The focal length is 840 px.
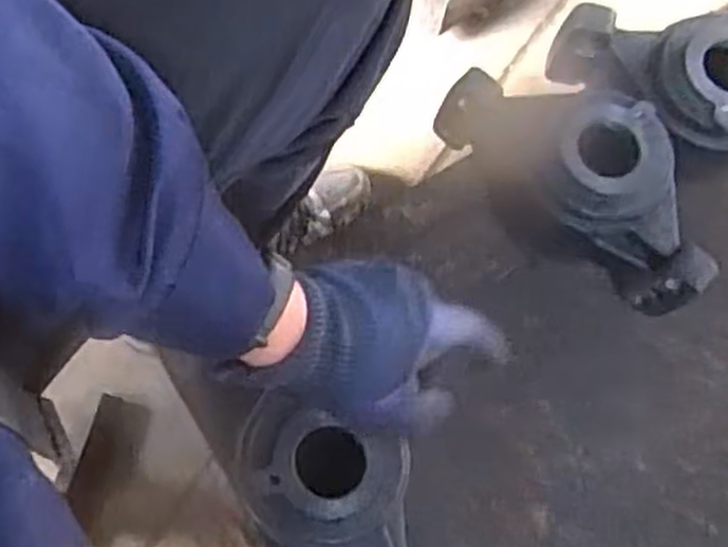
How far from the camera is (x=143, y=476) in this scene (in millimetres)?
742

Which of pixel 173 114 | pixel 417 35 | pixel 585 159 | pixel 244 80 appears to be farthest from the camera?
pixel 417 35

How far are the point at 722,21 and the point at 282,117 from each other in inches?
16.99

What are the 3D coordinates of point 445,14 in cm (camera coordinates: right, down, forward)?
(7.5, -24.5, 81.1)

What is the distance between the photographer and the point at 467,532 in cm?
63.8

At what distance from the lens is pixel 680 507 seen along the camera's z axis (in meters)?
0.665

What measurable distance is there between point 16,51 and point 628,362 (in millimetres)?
546

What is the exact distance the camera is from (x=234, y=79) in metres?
0.358

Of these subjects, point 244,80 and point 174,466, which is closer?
point 244,80

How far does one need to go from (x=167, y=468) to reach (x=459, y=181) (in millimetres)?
361

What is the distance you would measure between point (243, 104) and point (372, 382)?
151mm

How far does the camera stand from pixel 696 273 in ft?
2.033

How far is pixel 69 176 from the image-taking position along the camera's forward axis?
0.281m

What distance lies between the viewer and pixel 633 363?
2.249 feet

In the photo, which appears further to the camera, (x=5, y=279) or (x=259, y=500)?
(x=259, y=500)

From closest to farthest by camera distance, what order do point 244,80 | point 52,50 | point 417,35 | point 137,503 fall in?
point 52,50 → point 244,80 → point 137,503 → point 417,35

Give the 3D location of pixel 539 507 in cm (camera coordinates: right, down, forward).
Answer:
(13.0, 17.6, 64.9)

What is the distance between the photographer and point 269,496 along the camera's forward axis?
0.528 m

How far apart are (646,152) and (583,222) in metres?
0.065

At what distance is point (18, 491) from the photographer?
0.939 feet

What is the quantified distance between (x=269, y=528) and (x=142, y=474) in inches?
9.38

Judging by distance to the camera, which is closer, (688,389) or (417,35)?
(688,389)

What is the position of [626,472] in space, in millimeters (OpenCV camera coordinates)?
(198, 152, 666)
